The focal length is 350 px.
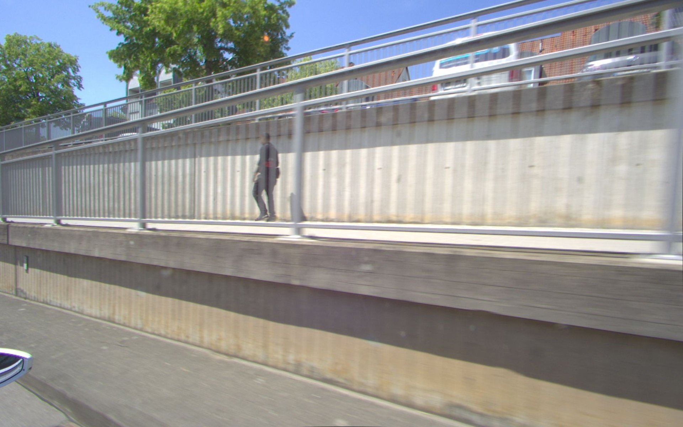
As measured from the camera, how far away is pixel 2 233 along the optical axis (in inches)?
251

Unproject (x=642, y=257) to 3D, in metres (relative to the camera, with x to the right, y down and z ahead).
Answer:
(1.81, 0.21, 2.10)

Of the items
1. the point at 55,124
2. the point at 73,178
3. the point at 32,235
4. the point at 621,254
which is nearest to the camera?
the point at 621,254

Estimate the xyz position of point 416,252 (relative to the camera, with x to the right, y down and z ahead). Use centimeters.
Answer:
(49, 21, 230)

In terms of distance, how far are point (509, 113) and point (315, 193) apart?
4.97ft

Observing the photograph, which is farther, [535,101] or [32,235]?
[32,235]

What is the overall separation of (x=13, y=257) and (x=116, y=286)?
3.67m

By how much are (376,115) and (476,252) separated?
1.21 m

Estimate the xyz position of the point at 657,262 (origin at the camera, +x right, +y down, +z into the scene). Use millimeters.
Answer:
(1589, 206, 1759)

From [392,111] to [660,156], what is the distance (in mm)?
4224

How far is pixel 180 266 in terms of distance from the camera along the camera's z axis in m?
3.59

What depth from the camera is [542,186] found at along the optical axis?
16.8 feet

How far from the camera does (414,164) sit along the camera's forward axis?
611cm

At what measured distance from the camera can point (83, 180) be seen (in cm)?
510

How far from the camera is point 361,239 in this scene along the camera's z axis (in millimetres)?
3171

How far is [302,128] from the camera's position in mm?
2940

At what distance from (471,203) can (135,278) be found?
4.90 metres

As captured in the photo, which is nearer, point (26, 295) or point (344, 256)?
point (344, 256)

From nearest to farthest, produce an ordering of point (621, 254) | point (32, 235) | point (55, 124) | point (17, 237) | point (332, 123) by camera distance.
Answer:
point (621, 254) < point (332, 123) < point (32, 235) < point (17, 237) < point (55, 124)

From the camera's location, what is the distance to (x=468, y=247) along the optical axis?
8.28ft

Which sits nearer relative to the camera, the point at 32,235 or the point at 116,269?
the point at 116,269

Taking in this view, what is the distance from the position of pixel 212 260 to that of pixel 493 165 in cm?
436

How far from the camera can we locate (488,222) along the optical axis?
5.54 metres
